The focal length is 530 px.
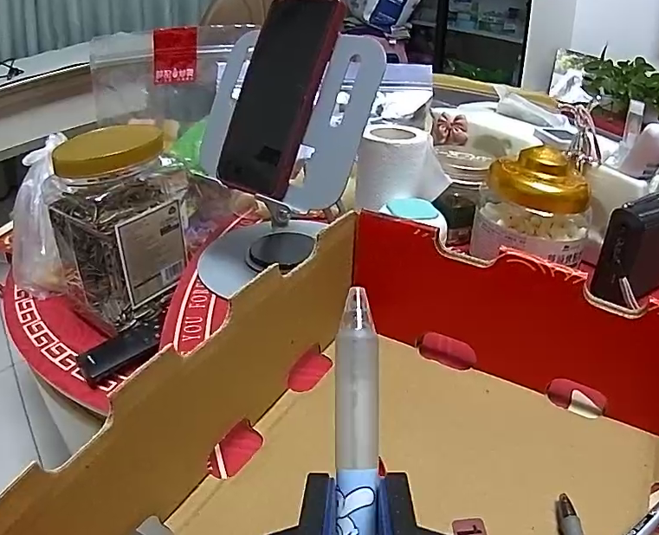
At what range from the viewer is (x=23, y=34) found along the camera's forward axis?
1628 mm

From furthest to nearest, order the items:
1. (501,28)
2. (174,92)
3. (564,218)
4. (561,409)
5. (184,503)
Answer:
(501,28), (174,92), (564,218), (561,409), (184,503)

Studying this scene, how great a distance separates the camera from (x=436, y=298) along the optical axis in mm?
331

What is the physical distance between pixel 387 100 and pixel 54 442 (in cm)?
77.1

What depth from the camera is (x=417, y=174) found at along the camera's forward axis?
452mm

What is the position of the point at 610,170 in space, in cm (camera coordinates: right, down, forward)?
(24.8, -9.6, 42.5)

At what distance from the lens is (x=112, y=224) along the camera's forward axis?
432 millimetres

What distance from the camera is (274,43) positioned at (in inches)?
15.16

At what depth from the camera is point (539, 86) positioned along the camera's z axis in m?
1.979

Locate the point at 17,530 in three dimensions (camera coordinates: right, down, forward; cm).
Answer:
(-11.4, 8.8, 15.0)

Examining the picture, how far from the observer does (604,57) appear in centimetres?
185.2

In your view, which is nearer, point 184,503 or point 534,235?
point 184,503

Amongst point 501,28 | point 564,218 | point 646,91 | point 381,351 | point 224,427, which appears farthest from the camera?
point 501,28

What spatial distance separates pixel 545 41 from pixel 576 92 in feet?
0.817

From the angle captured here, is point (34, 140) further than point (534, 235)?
Yes

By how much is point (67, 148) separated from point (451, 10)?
2.160 metres

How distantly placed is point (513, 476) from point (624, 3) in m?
2.151

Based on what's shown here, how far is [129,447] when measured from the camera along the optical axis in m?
0.202

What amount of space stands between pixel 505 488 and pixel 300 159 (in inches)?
10.10

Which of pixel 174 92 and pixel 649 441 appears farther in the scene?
pixel 174 92

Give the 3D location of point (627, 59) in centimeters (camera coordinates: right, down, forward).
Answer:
(115.4, -88.4, 177.5)

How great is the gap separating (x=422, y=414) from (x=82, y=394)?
30.2cm

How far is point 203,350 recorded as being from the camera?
235 mm
